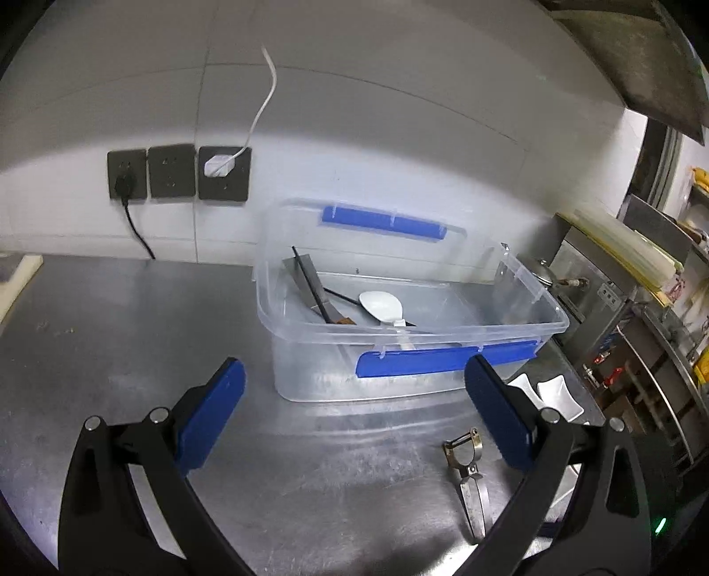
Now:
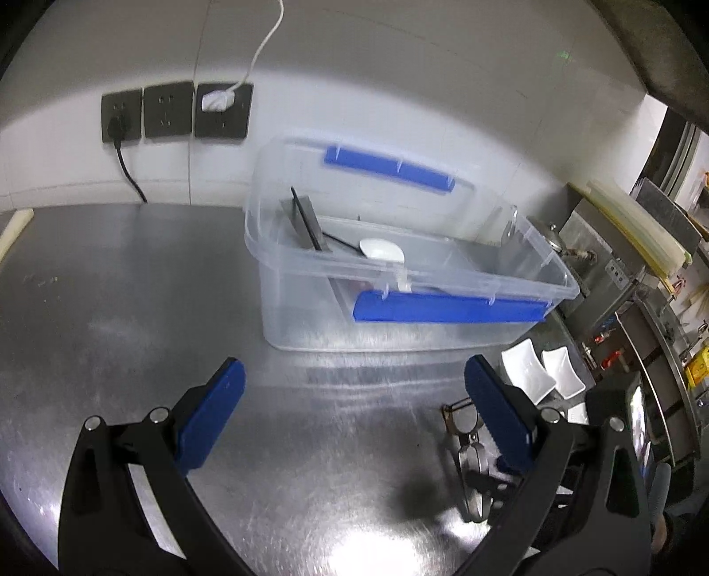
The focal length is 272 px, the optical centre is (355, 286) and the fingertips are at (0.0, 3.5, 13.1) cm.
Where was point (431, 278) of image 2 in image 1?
[427, 337]
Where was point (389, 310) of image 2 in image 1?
[390, 366]
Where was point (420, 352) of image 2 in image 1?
[421, 396]
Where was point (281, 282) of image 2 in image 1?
[292, 349]
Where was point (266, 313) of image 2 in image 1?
[278, 373]
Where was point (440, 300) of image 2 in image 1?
[437, 353]
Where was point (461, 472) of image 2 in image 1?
[464, 501]
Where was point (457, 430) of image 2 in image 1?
[457, 464]
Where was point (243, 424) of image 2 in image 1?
[260, 468]
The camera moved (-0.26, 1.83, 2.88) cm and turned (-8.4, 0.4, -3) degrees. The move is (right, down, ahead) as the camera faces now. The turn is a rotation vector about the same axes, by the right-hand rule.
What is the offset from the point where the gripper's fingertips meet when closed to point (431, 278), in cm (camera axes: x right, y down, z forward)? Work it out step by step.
In image 1: (427, 337)
Lens distortion: too large to triangulate
Depth by eye ≈ 18.2 cm
Right of the camera = (x − centre x) × depth / focal length = (431 − 355) × 18.2 / 272 = 5.1 cm
Down from the camera = (y − centre y) × depth / focal length = (278 − 286) × 18.2 / 272 = -0.5 cm
Offset = (right, down, depth) − fingertips = (5.1, -0.5, 18.2) − (0.0, 3.5, 13.1) = (5.1, -4.0, 5.1) cm
Between the fingers? no
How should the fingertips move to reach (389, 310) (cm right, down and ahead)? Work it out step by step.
In image 1: (390, 366)
Lens distortion: too large to triangulate
Depth by eye ≈ 19.6 cm
Right of the camera = (x − centre x) × depth / focal length = (389 − 355) × 19.6 / 272 = 2.5 cm
Down from the camera = (y − centre y) × depth / focal length = (310 − 286) × 19.6 / 272 = 1.7 cm
Offset = (right, down, depth) − fingertips = (2.5, 1.7, 19.6) − (0.0, 3.5, 13.1) = (2.5, -1.8, 6.5) cm
Between the fingers? no
